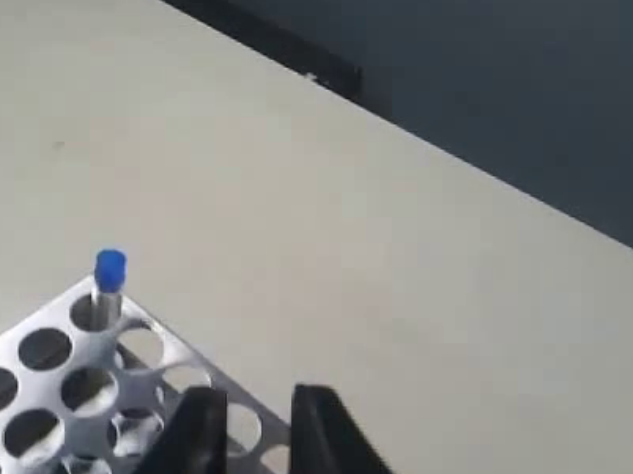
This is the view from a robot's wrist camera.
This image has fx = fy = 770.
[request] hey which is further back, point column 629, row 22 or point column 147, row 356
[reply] Point column 629, row 22
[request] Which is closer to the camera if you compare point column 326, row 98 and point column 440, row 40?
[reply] Point column 326, row 98
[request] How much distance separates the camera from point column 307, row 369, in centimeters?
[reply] 42.5 centimetres
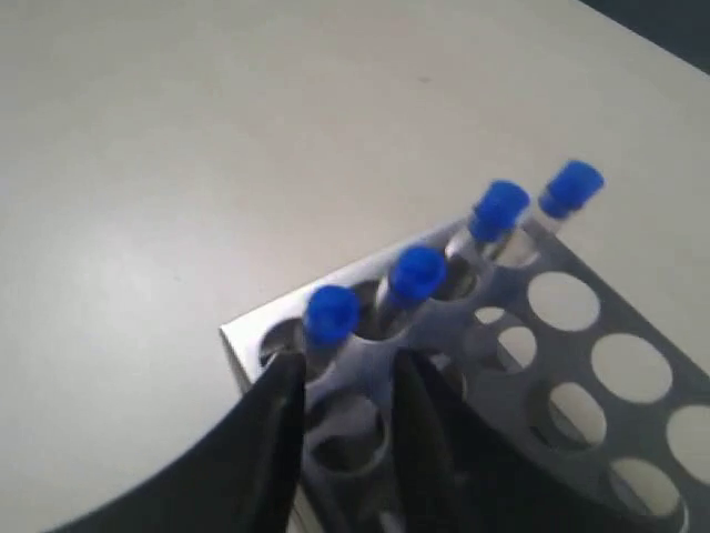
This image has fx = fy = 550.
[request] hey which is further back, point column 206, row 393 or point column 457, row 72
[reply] Point column 457, row 72
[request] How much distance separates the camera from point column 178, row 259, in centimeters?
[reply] 28.1 centimetres
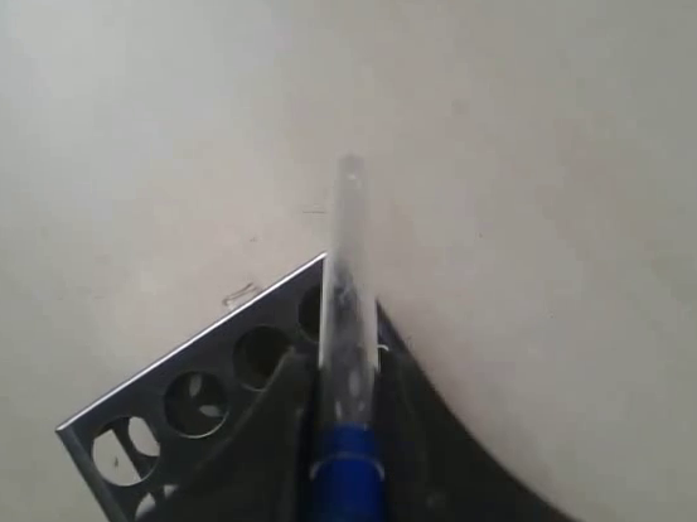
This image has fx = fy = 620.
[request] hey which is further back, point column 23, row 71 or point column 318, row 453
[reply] Point column 23, row 71
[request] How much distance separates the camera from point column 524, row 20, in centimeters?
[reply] 31.9 centimetres
